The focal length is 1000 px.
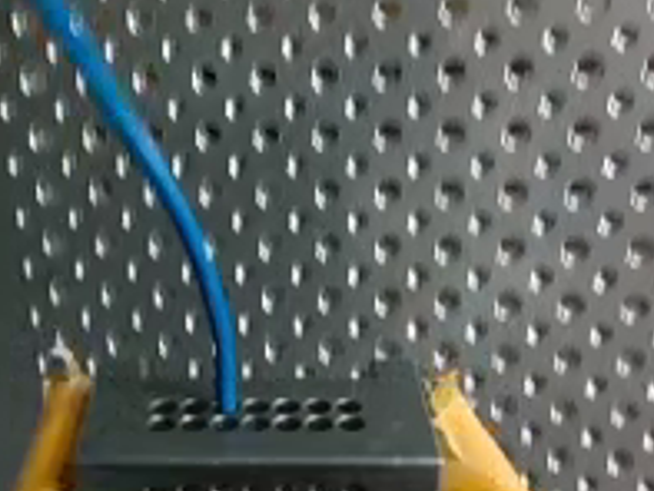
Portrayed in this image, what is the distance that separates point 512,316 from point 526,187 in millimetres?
46

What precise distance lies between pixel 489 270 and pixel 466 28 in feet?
0.265

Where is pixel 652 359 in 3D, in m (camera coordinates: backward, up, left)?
(-0.347, -0.039, -0.109)

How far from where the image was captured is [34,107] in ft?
1.110

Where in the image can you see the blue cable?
(114, 121)

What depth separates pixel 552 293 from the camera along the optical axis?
34.2 cm

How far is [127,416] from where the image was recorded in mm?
117

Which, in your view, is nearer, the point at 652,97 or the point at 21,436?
the point at 652,97

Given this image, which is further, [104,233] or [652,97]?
[104,233]

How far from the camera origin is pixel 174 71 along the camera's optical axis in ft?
1.080

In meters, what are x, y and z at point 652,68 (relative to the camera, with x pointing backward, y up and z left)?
(-0.318, 0.054, -0.099)

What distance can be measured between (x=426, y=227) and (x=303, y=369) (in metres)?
0.072

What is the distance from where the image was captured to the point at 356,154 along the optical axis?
333 mm

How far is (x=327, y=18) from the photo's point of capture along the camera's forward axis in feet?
1.053

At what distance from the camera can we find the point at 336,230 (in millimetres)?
342

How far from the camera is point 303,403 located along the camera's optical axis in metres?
0.120
